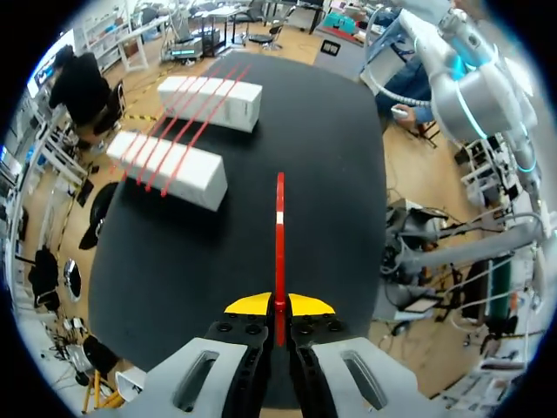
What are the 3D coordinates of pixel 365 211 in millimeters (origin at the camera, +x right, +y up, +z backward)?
(202, 11, -422)

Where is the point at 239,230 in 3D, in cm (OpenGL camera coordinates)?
(-8.4, -2.9, -35.4)

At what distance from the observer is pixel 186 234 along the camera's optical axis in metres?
0.330

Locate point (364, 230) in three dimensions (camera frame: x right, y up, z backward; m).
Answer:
(0.192, -0.035, -0.405)

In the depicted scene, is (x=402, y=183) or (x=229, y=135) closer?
(x=229, y=135)

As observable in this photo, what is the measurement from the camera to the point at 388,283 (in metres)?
0.919

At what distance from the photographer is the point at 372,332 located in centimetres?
105.2

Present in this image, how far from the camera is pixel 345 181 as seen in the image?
436 mm

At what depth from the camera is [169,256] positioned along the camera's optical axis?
30.9cm

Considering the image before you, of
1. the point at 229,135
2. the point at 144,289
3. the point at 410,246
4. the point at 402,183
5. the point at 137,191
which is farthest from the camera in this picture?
the point at 402,183

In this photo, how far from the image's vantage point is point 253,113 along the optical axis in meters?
0.384

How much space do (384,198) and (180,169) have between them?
1.573 feet

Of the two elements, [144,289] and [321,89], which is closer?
[144,289]

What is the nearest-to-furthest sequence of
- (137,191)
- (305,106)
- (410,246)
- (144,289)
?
(144,289) → (137,191) → (305,106) → (410,246)

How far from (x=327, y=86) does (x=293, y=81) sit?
5.31 inches

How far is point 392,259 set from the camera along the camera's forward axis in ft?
3.489

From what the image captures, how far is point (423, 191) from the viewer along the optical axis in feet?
5.166

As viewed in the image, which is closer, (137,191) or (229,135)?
(137,191)

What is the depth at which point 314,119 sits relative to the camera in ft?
1.591

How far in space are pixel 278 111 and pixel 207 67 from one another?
2.165 m

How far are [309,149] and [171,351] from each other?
57.3 centimetres

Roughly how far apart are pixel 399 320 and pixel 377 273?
77.1cm

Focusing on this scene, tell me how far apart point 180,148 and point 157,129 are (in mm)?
243
